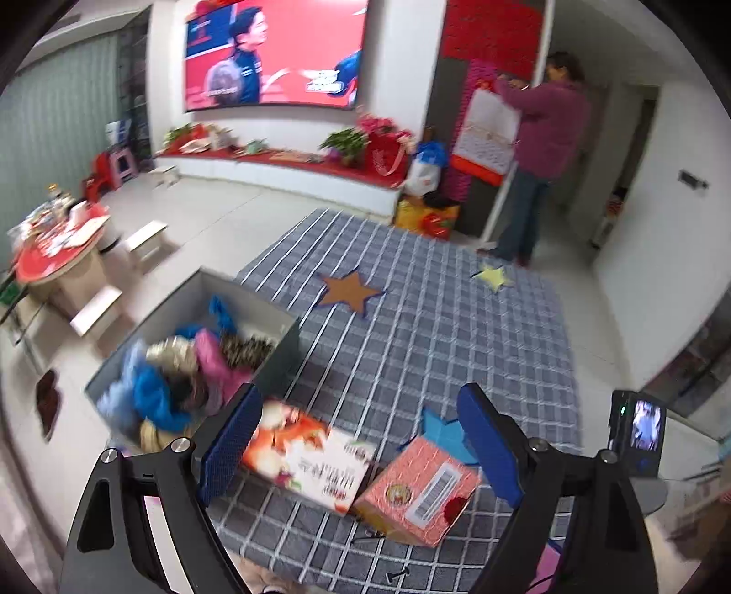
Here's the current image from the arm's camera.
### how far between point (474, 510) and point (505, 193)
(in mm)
approx. 1864 millimetres

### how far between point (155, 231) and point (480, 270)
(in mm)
approx. 1647 millimetres

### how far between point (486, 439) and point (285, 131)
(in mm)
approx. 2404 millimetres

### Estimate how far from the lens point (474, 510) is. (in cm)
approx. 29.7 centimetres

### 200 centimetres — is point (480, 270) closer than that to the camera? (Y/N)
Y

